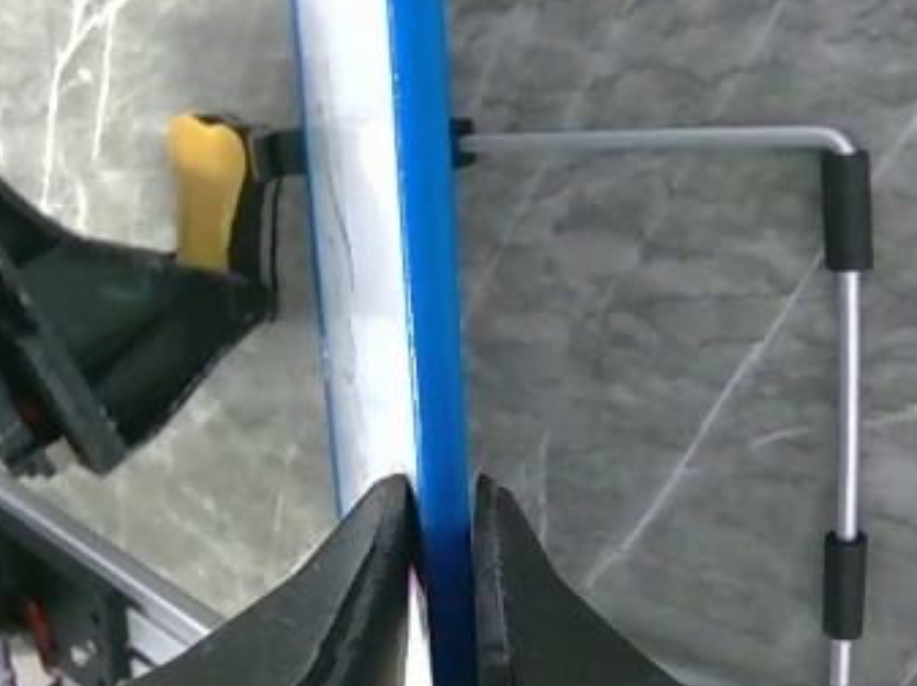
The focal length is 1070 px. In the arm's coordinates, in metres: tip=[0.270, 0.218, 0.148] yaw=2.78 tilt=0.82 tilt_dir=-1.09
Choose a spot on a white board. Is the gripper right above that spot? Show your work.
White board: at (401, 121)
Spot straight below the gripper: (832, 285)
Error right in the picture ≈ 0.011 m, ignoring height (the point only appears left of the landing spot because of the viewpoint)
Error up in the picture ≈ 0.056 m
Picture right, in the arm's axes = (cos(yaw), sin(yaw)) = (cos(2.78), sin(2.78)) = (-0.935, 0.354)
Picture up, in the arm's axes = (-sin(yaw), cos(yaw)) = (-0.354, -0.935)
Move = error right × picture right + error up × picture up = 0.011 × (-0.935, 0.354) + 0.056 × (-0.354, -0.935) = (-0.030, -0.048) m
New position = tip + move = (0.270, 0.218) + (-0.030, -0.048) = (0.240, 0.170) m
Distance to move = √((-0.030)² + (-0.048)²) = 0.057 m
Lined up (within 0.02 m)? 0.057 ≥ 0.02, so no
